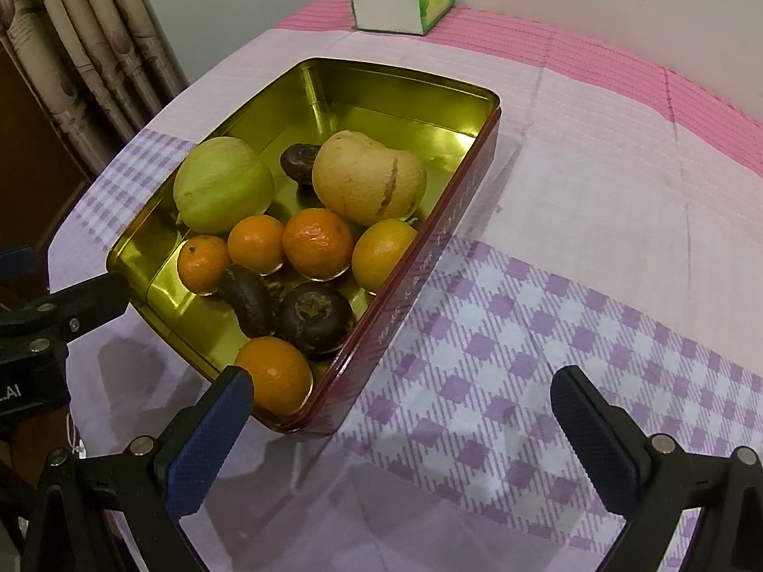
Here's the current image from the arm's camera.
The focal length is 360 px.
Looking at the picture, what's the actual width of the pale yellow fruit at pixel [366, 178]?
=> 6.1 centimetres
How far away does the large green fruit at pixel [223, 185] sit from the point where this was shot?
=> 18.3 centimetres
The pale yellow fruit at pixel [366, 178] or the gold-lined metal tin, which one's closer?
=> The pale yellow fruit
